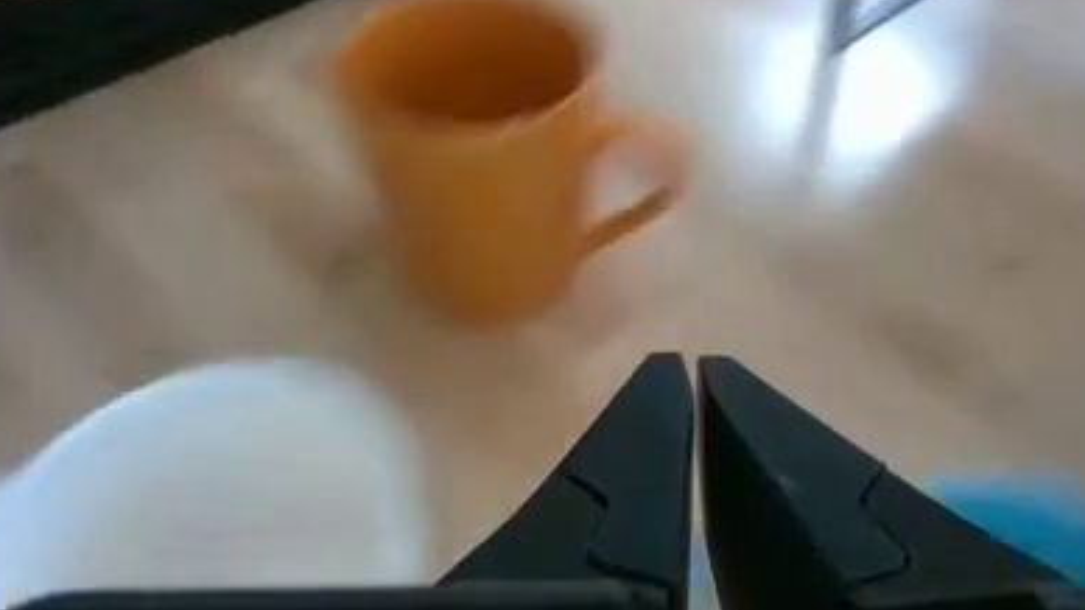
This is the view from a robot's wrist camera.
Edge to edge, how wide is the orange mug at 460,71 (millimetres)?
about 89 mm
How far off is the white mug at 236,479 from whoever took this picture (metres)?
about 0.221 m
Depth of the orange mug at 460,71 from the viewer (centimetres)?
about 32.7 cm
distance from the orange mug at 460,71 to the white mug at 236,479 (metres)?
about 0.163 m
